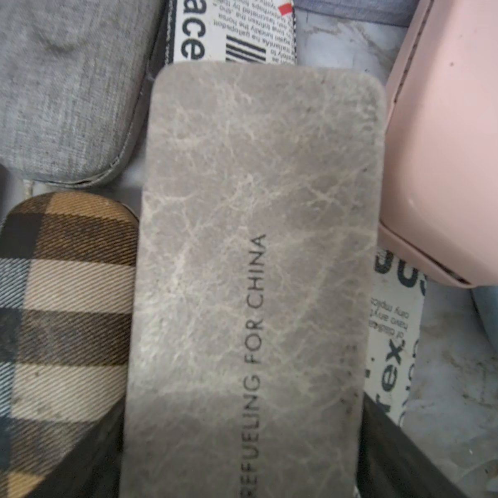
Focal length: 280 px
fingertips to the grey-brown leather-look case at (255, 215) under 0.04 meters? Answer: no
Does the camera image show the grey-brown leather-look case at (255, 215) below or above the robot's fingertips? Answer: above
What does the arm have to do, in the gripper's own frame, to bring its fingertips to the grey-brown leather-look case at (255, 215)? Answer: right by 0.002 meters, up by 0.062 meters and forward by 0.008 meters
